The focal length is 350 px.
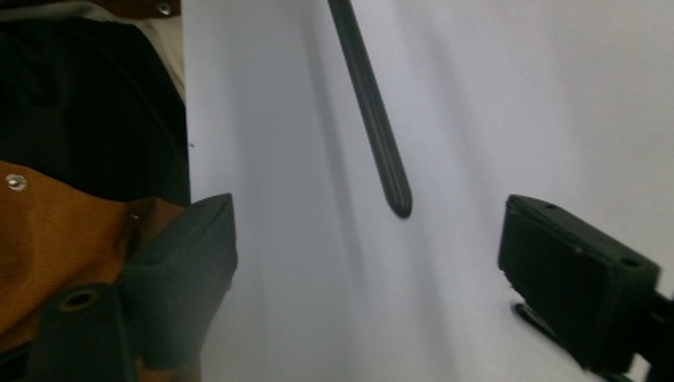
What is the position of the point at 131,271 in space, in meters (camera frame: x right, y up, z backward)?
(-0.038, -0.015, -0.064)

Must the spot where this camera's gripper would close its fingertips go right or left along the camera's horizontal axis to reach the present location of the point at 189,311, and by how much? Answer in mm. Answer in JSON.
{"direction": "left", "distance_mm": 40}

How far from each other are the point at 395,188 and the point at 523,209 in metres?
0.033

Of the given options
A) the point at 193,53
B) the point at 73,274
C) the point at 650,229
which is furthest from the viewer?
the point at 73,274

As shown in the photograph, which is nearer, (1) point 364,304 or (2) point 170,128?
(1) point 364,304

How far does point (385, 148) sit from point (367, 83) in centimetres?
2.3

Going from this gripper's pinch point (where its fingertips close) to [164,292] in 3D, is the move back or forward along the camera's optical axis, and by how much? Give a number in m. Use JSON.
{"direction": "back", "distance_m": 0.048}

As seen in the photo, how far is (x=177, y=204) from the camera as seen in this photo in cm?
27.2

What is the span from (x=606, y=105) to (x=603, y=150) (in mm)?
22

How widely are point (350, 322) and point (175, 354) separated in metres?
0.114

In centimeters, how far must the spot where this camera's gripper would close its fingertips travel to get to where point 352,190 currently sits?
6.6

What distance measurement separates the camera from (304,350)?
0.173 metres

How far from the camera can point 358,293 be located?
172 millimetres

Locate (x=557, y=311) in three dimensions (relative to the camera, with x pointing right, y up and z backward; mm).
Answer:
(50, -27, -78)

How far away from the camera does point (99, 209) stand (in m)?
0.213

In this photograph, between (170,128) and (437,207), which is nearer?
(437,207)

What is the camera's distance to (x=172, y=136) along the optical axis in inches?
10.86

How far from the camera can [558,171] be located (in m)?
0.166

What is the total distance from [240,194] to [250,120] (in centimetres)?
4.1

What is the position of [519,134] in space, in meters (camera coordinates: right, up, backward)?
(0.090, 0.027, -0.170)

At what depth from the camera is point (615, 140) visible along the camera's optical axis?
6.44 inches

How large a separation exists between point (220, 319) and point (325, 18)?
170 mm

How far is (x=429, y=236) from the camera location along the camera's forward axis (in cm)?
17.1

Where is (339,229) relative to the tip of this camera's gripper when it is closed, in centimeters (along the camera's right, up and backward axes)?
(-0.7, -1.4, -6.4)

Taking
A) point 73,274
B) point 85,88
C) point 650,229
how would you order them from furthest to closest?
point 85,88, point 73,274, point 650,229

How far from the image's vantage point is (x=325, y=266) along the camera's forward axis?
176 millimetres

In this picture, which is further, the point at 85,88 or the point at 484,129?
the point at 85,88
